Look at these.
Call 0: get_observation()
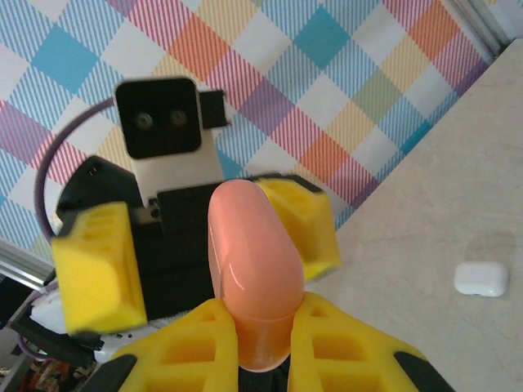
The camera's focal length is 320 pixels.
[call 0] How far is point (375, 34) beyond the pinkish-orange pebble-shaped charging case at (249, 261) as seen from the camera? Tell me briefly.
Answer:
That's about 57.6 centimeters.
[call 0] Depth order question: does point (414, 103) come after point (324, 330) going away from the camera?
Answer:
Yes
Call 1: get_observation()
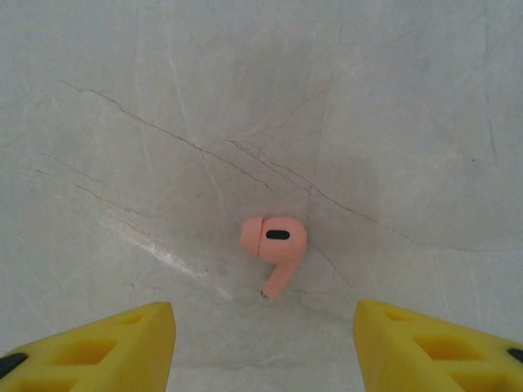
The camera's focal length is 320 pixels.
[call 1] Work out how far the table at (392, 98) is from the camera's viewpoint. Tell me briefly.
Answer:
It's 9.4 centimeters away.
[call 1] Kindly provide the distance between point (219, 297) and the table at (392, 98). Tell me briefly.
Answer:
roughly 9.0 centimeters
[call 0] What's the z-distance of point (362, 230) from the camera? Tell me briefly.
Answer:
That's 66.5 centimeters.
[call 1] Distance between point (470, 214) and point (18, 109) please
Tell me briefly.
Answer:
Around 15.0 centimeters, point to point.
